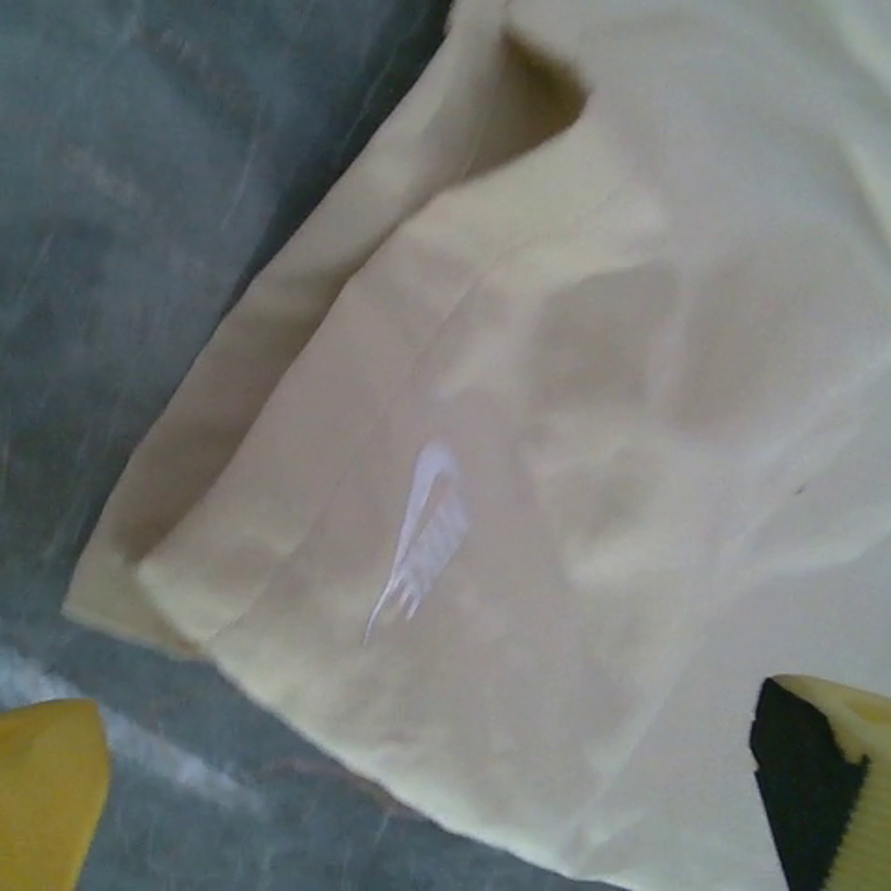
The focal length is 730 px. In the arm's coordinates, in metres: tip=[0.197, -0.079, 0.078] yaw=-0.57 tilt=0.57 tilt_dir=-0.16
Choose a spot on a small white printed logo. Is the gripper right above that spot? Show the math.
Small white printed logo: at (416, 539)
Spot straight below the gripper: (298, 588)
Gap right in the image ≈ 0.027 m
Gap up in the image ≈ 0.002 m
Image right, in the arm's axes = (cos(yaw), sin(yaw)) = (cos(-0.57), sin(-0.57)) = (0.842, -0.540)
Image up, in the arm's axes = (-sin(yaw), cos(yaw)) = (0.540, 0.842)
Move = gap right × image right + gap up × image up = 0.027 × (0.842, -0.540) + 0.002 × (0.540, 0.842) = (0.024, -0.013) m
Target = tip + move = (0.197, -0.079) + (0.024, -0.013) = (0.221, -0.092) m
Distance to move = √(0.024² + (-0.013)²) = 0.027 m
Lined up (within 0.02 m)? 0.027 ≥ 0.02, so no
